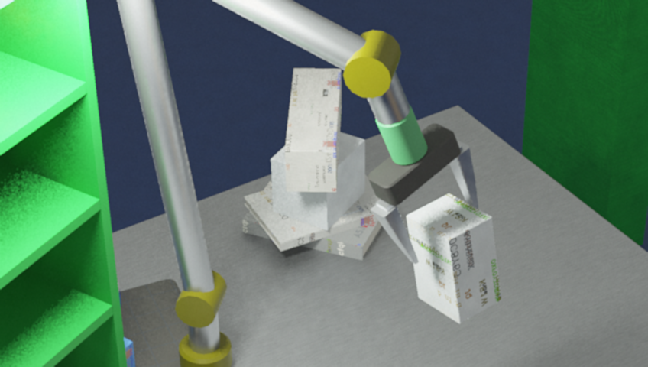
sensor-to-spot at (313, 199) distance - 2.3 m.
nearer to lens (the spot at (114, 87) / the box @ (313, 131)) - The box @ (313, 131).
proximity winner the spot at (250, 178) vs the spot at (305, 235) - The spot at (305, 235).
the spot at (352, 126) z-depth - 3.8 m.
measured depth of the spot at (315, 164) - 2.2 m.
